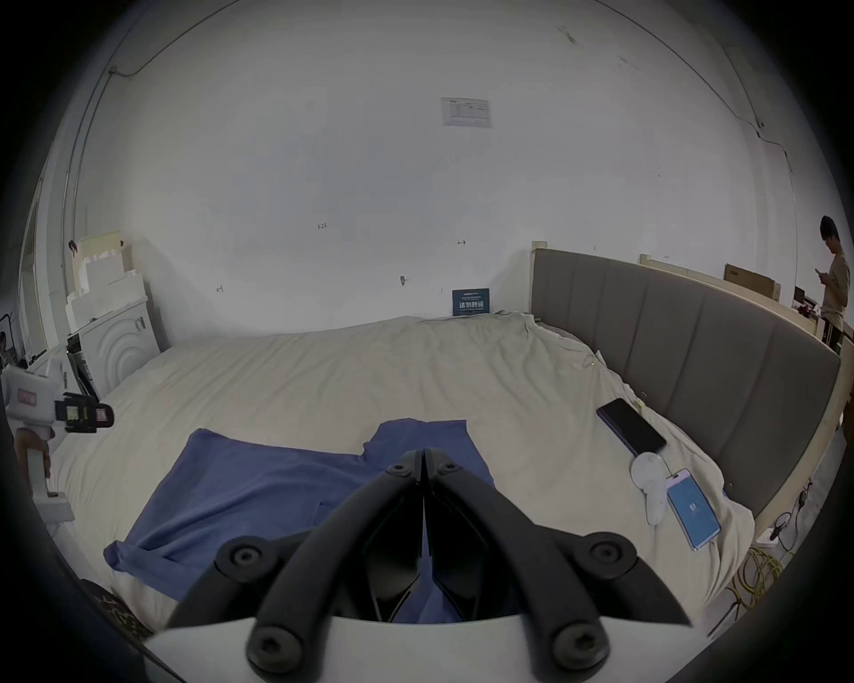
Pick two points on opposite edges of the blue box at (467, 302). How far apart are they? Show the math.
True span: about 17.7 cm
Endpoints: (452, 303), (489, 301)
Apparent span = sqrt((489 - 452)^2 + (303 - 301)^2) = 37 px
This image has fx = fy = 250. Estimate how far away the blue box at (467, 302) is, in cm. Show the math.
Depth = focal length * true span / apparent span = 250 * 17.7 / 37 = 119.6 cm
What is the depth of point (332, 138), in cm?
82.4
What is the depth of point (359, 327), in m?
1.078
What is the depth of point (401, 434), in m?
0.446
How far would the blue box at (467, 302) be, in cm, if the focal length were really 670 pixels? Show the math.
Depth = focal length * true span / apparent span = 670 * 17.7 / 37 = 320.5 cm
